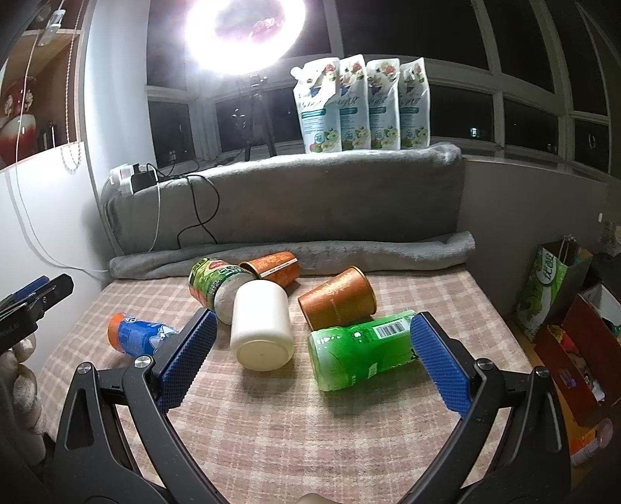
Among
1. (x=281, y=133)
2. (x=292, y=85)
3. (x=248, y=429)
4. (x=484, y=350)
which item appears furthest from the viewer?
(x=281, y=133)

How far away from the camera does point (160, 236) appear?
467 millimetres

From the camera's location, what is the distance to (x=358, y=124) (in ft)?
1.478

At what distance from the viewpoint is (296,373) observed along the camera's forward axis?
239mm

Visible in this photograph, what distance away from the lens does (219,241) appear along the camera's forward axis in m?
0.457

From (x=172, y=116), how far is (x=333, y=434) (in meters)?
1.209

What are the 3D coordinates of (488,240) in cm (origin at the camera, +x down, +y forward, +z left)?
(-1.0, 40.4, -37.1)

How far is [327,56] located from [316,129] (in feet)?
2.451

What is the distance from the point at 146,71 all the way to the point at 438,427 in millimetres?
1142

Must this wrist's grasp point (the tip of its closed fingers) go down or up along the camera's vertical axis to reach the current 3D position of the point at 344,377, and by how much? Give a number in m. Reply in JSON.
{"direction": "down", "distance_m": 0.082}

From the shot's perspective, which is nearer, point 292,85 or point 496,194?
point 496,194

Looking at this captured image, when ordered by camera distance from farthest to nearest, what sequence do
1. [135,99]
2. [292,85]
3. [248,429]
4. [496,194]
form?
[292,85]
[135,99]
[496,194]
[248,429]

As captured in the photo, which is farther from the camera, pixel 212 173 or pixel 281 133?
pixel 281 133

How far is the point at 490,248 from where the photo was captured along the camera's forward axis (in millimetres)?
411

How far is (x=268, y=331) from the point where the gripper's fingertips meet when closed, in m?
0.116

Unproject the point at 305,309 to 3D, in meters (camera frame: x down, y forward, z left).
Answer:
(0.076, 0.270, 0.008)

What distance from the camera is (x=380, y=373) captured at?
0.222 meters

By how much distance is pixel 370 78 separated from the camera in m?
0.410

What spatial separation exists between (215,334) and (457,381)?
0.106 m

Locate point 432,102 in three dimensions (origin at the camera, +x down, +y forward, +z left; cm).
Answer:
(-70.0, 92.0, -59.2)

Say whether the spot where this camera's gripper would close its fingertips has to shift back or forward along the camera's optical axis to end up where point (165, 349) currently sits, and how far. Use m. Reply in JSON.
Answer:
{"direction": "back", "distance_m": 0.056}

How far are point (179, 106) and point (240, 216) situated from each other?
2.925 ft

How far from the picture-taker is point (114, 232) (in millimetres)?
472

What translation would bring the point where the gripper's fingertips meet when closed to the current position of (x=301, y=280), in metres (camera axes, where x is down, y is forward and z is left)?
(0.025, 0.272, 0.019)

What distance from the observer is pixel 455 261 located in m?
0.353

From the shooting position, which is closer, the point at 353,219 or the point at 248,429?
the point at 248,429

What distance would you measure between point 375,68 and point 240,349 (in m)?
0.564
